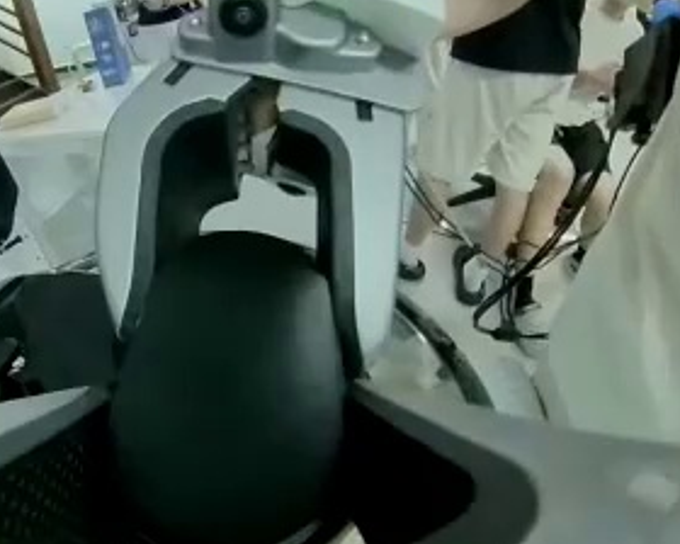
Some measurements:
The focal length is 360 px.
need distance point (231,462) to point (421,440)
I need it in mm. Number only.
45

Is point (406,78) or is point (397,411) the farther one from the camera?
point (406,78)

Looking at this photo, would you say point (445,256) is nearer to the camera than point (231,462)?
no

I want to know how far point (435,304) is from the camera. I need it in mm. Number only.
1469

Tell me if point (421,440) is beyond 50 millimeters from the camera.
yes

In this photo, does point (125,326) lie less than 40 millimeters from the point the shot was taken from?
no

